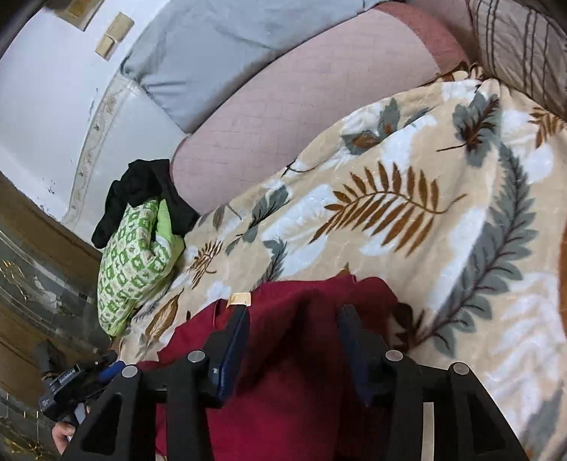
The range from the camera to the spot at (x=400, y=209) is 0.240 metres.
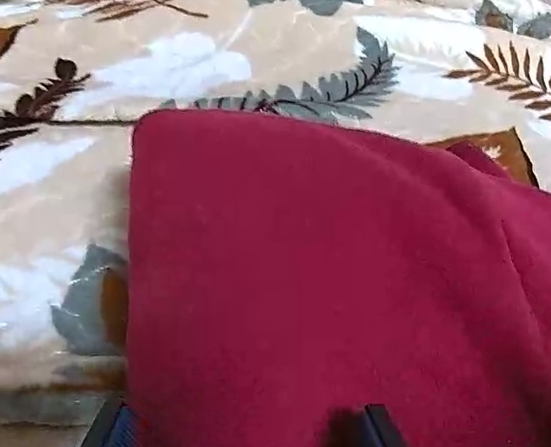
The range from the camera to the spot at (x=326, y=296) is 0.140 metres.
